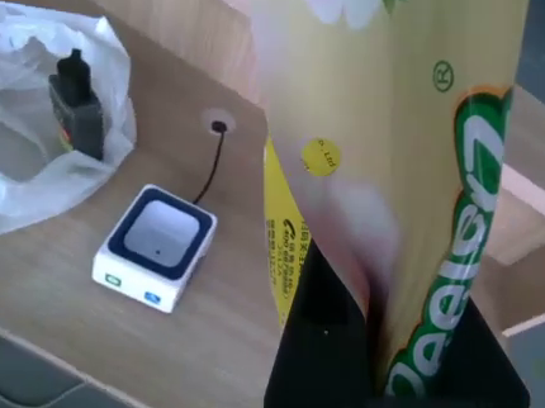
Assuming grippers parked at each side edge of the image and the closer one picks things up, will the left gripper pick up the black bottle near (77, 107)? yes
If a hook dragged the black bottle near (77, 107) horizontally until it lined up with the picture's centre, would it move left or right? right
